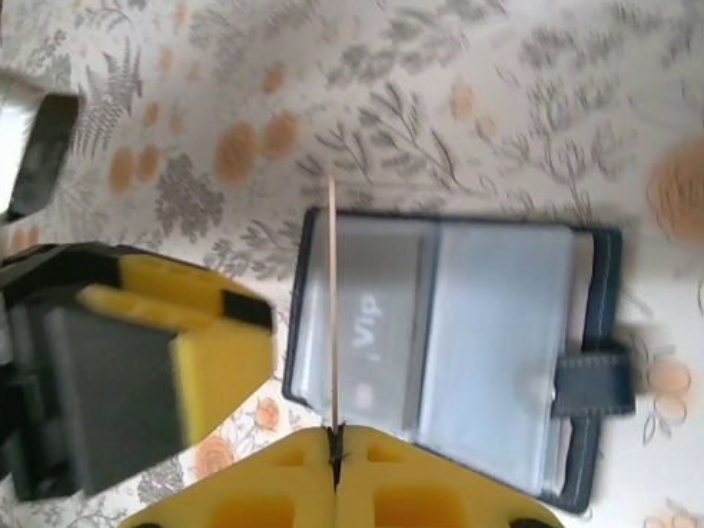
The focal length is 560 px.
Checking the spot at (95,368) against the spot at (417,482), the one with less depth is the spot at (417,482).
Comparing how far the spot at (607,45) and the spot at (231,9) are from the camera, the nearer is the spot at (607,45).
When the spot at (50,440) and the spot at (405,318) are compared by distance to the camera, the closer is the spot at (50,440).
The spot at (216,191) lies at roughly 36.3 centimeters from the camera.
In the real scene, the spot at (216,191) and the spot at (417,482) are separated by 31.6 centimeters, point to point.
